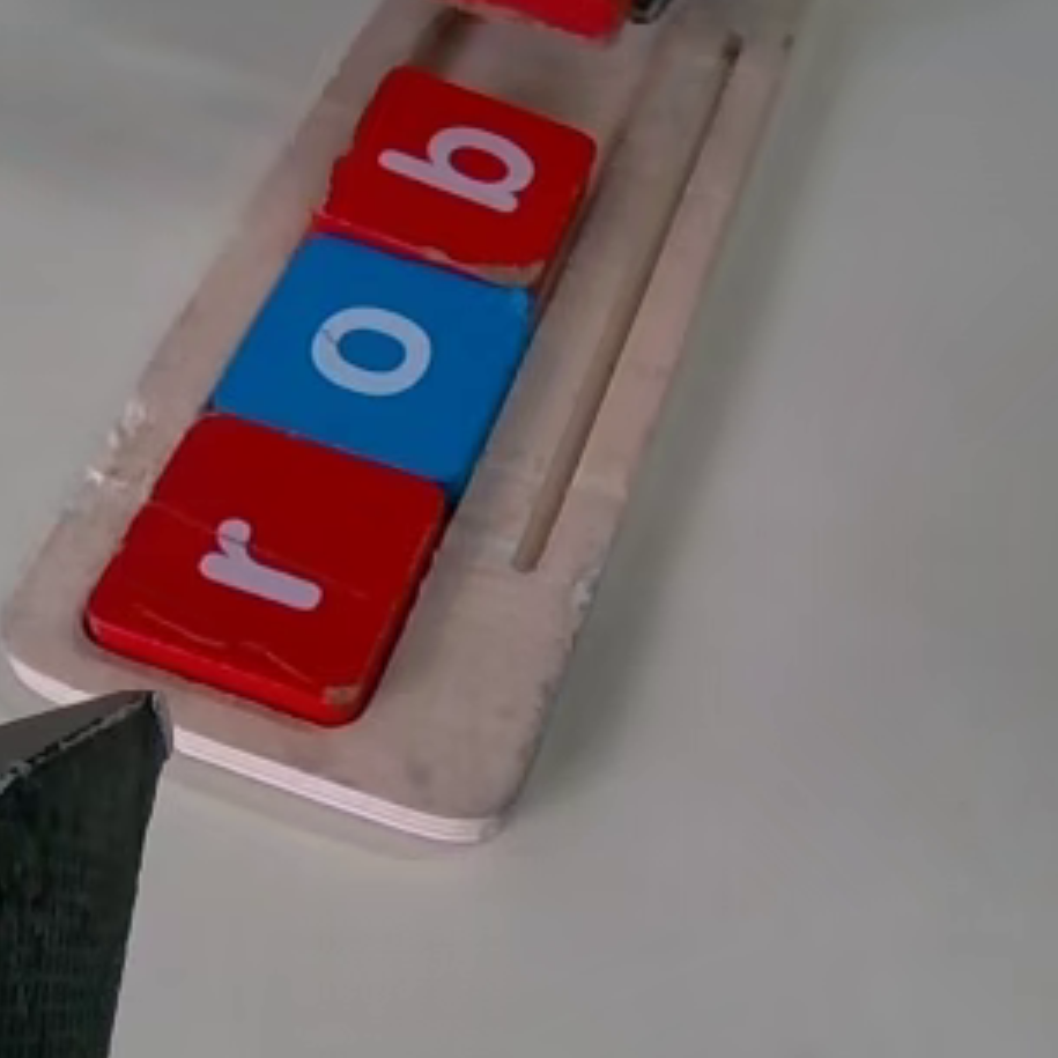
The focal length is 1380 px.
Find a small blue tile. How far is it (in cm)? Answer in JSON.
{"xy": [379, 355], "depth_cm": 16.2}
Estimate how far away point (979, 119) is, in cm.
20.7
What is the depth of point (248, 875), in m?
0.140
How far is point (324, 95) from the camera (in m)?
0.188
